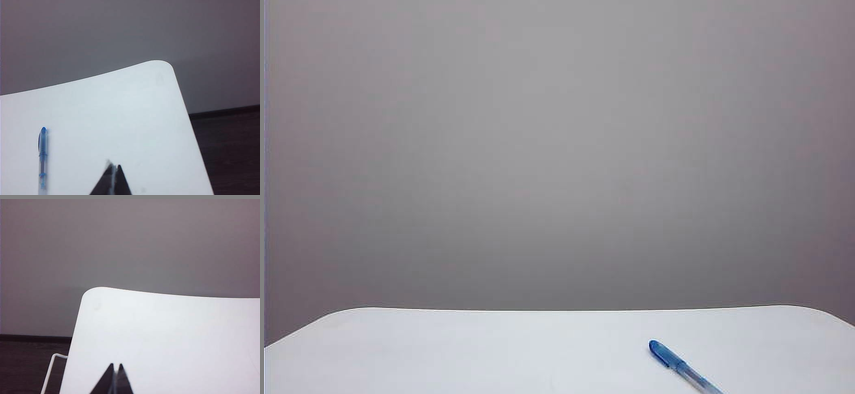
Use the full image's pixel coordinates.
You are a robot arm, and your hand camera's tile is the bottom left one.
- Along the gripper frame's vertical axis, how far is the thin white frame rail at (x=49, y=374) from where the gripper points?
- down: 0.166 meters
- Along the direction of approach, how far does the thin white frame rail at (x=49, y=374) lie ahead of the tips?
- 0.128 meters
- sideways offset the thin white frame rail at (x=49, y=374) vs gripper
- left: 0.123 meters
